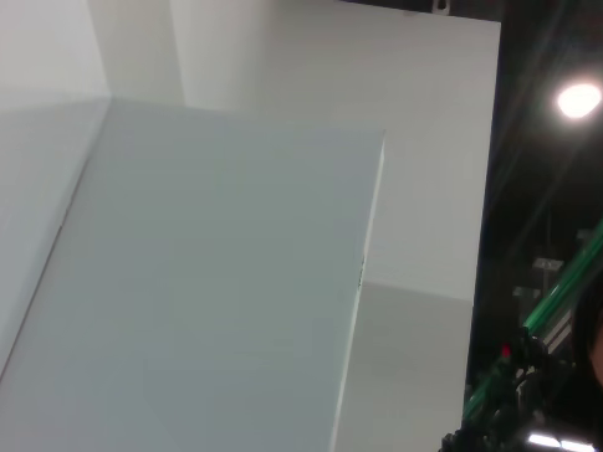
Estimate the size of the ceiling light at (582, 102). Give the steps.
True size ≈ 15.2 cm
Edge pixels: (566, 86), (591, 111)
Apparent size = √((591 - 566)² + (111 - 86)²) = 35 px
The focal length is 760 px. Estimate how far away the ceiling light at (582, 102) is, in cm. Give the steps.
Distance from the camera = focal length · true size / apparent size = 760 · 15.2 / 35 = 330.1 cm
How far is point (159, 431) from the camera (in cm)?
86.9
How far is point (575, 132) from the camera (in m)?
3.699
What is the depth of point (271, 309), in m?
0.928
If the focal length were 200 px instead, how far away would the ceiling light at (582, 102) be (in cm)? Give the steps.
Distance from the camera = focal length · true size / apparent size = 200 · 15.2 / 35 = 86.9 cm
